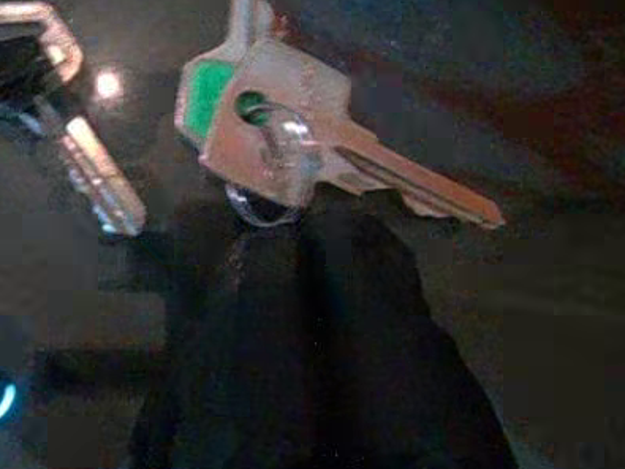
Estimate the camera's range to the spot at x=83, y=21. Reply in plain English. Its depth is about 0.107 meters.
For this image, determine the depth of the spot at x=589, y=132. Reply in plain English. Roughly 0.119 meters.
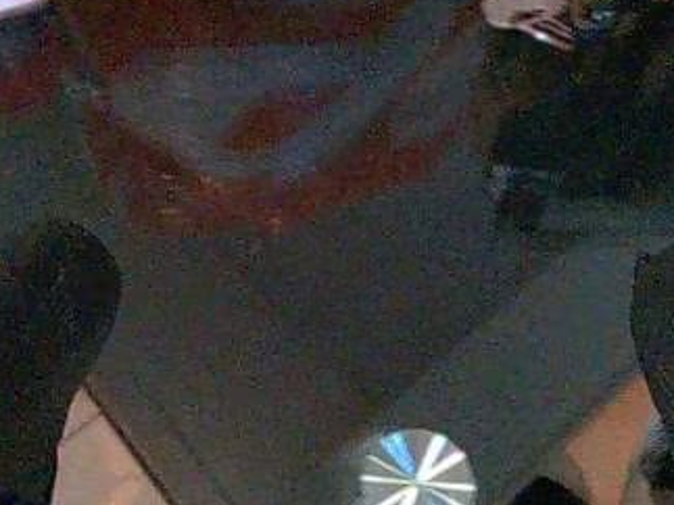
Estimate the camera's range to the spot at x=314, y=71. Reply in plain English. Its depth is about 0.300 meters.
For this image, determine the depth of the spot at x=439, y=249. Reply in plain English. Roughly 0.272 meters.
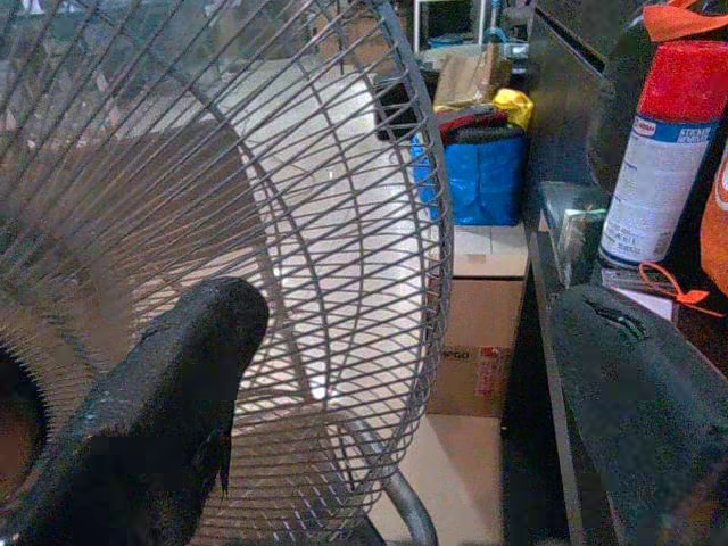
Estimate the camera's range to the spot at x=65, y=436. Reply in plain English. Its depth is about 0.057 meters.
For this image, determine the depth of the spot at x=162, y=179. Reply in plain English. Roughly 0.175 meters.
